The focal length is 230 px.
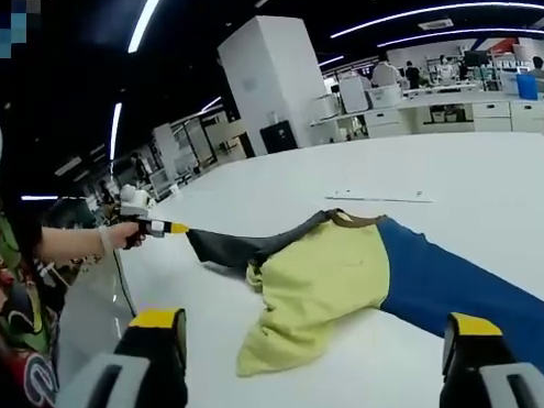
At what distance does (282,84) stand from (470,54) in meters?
4.592

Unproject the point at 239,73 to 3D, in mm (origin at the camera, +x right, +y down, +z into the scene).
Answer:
(-559, -1926, 3031)

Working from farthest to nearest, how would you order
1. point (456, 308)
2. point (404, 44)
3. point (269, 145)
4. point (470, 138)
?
point (404, 44), point (269, 145), point (470, 138), point (456, 308)

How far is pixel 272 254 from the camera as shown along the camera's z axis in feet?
1.393

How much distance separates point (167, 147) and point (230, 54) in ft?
11.403

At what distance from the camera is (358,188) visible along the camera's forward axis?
23.47 inches

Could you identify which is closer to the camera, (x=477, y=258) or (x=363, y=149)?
(x=477, y=258)

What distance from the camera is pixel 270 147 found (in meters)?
3.033

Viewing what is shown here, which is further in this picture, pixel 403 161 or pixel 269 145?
pixel 269 145

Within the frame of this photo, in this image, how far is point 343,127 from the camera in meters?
3.013

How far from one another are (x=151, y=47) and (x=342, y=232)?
12.127ft

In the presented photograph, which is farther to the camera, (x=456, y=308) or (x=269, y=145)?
(x=269, y=145)

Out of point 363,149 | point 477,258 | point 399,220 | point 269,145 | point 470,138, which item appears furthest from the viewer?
point 269,145

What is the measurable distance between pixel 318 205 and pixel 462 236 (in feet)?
1.216

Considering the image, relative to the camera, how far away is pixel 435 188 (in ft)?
1.432

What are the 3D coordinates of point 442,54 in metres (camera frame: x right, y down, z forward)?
(4.001, -3.820, 3.659)

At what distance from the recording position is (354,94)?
86.00 inches

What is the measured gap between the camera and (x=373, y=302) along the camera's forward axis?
0.260 meters

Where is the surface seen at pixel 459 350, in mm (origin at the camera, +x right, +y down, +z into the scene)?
(66, 56, 51)

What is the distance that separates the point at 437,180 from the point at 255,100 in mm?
3034

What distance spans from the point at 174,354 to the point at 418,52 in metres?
6.671

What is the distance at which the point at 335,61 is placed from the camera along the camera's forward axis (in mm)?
5028

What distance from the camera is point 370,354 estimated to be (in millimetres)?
207
